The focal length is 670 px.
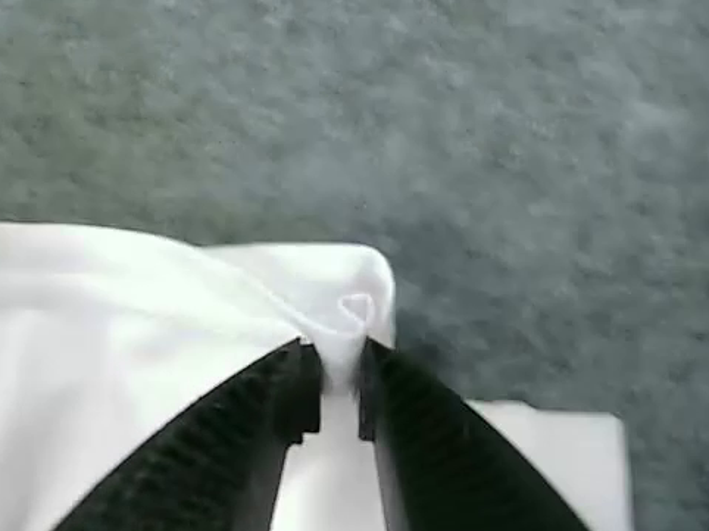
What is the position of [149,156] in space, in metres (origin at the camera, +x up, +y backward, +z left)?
(0.027, -0.164, 0.050)

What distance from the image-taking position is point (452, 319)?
0.526 feet

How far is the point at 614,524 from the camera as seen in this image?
14.6 cm

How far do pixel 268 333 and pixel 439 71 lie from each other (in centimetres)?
7.6

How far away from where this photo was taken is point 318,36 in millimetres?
166

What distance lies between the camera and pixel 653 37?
16.6 centimetres

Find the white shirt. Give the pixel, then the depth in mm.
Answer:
(74, 312), 157 mm

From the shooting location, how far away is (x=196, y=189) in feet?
0.536

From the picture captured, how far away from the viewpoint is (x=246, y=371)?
125 millimetres

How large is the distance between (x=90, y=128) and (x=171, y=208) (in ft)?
0.090

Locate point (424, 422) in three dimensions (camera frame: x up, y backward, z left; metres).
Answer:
(-0.027, -0.112, -0.012)

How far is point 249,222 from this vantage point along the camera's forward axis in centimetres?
16.3

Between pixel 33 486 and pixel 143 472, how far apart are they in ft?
0.244

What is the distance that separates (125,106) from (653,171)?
0.425 ft

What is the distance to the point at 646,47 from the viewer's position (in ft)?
0.542
